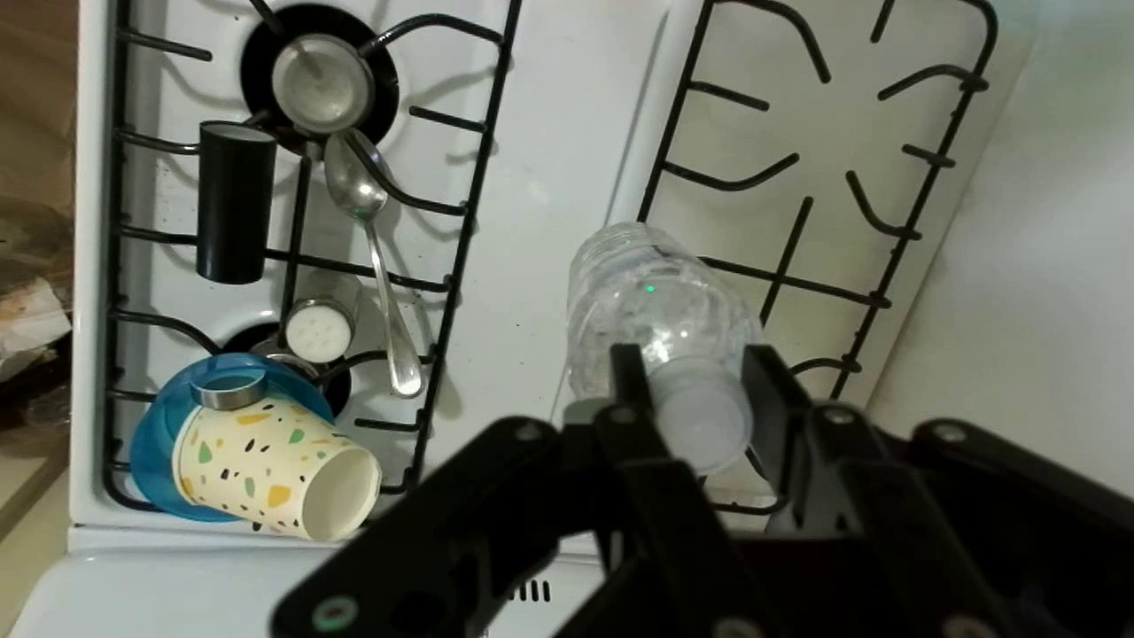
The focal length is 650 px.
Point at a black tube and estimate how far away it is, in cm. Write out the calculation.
Location: (234, 204)
Edges: (231, 285), (238, 123)
Apparent size = sqrt((238 - 231)**2 + (285 - 123)**2) = 162 px
True size ~ 9.9 cm
Distance from the camera = focal length * true size / apparent size = 650 * 9.9 / 162 = 39.7 cm
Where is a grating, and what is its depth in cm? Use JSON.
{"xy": [293, 258], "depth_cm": 45.4}
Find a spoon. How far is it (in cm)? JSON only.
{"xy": [389, 305], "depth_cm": 46.2}
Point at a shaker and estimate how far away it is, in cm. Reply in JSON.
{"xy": [320, 333], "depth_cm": 42.5}
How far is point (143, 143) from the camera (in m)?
0.418
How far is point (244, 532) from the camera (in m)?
0.540
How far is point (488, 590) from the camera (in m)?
0.105
